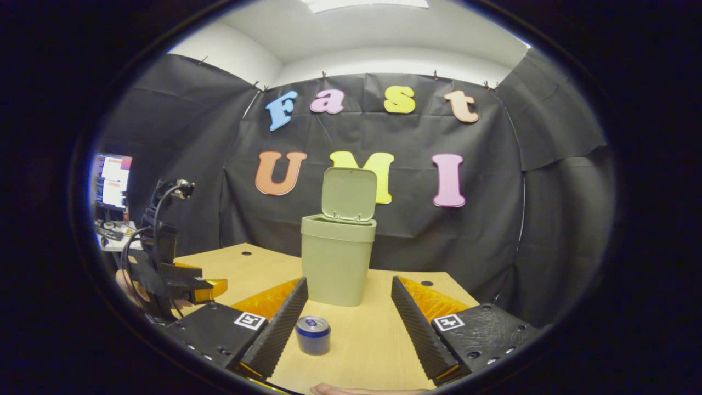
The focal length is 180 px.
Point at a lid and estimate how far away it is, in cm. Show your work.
Location: (349, 185)
Opposite edges: (322, 191), (375, 196)
Size in pixels = √((375 - 322)² + (196 - 191)²) = 53 px
True size ≈ 18.9 cm
Depth = focal length · true size / size in pixels = 180 · 18.9 / 53 = 64.2 cm
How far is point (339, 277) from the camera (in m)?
0.440
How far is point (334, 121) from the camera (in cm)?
97.5
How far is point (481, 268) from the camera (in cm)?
68.4
